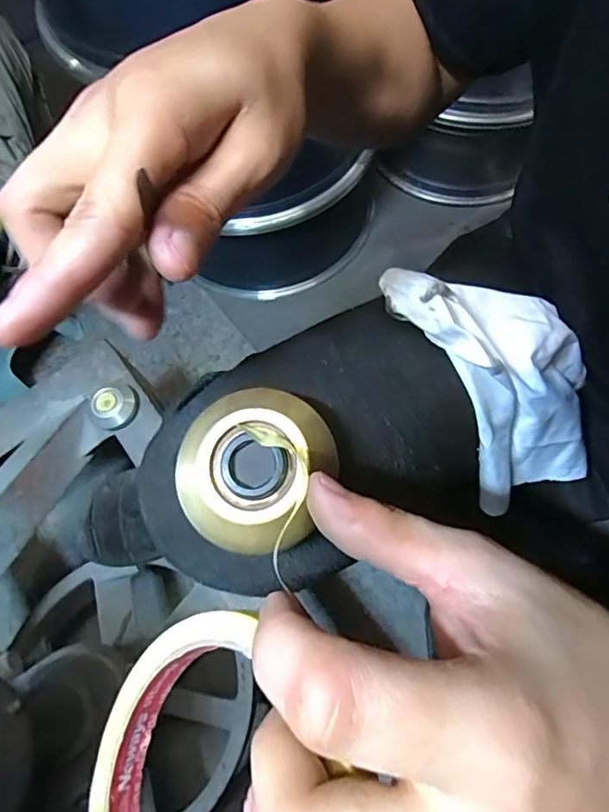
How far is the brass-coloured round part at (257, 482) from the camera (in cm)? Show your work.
Opposite edges: (257, 387), (257, 556)
Physical size ≈ 6.6 cm
Apparent size = 556 - 387 = 169 px
Focal length ≈ 500 px
Depth = focal length * physical size / apparent size = 500 * 6.6 / 169 = 19.5 cm
